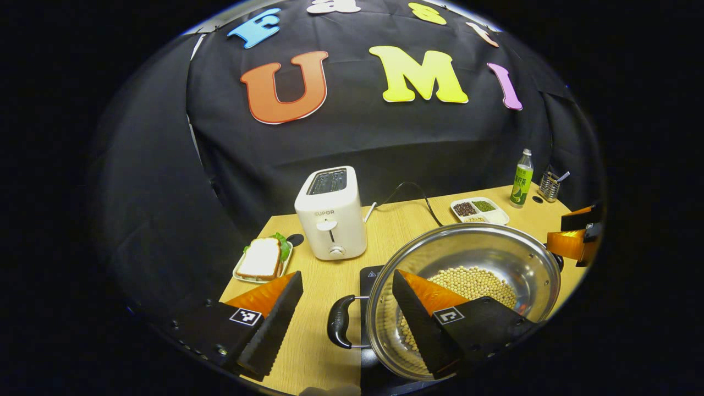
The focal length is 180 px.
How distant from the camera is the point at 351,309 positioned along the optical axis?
0.23 metres

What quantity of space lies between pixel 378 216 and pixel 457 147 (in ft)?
1.36

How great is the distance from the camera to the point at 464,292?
0.19m

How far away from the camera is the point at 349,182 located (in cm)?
35.0

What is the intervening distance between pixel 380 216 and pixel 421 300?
0.41m

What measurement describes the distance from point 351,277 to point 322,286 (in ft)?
0.20

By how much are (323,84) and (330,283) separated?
23.57 inches

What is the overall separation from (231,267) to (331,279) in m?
0.56

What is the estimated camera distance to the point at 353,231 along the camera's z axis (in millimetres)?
324

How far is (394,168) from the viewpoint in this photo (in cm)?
56.8

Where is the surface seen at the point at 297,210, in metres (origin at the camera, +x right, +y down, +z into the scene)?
(-0.094, 0.018, 0.298)

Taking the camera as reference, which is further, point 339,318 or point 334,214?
point 334,214

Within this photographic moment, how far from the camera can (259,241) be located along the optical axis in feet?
1.22

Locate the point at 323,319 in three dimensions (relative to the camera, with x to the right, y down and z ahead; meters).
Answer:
(-0.046, 0.224, 0.228)

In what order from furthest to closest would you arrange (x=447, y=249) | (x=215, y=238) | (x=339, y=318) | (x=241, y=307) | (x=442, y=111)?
(x=215, y=238) > (x=442, y=111) > (x=447, y=249) > (x=339, y=318) > (x=241, y=307)

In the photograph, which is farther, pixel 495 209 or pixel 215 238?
pixel 215 238

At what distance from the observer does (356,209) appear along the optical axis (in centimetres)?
30.8

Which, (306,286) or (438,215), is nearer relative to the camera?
(306,286)

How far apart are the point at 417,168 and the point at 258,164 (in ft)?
1.79

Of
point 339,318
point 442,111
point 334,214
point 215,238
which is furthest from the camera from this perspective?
point 215,238

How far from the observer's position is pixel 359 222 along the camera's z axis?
1.070ft

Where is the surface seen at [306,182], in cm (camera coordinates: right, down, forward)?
(-10.3, -4.7, 39.0)

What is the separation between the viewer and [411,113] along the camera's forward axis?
1.568 feet
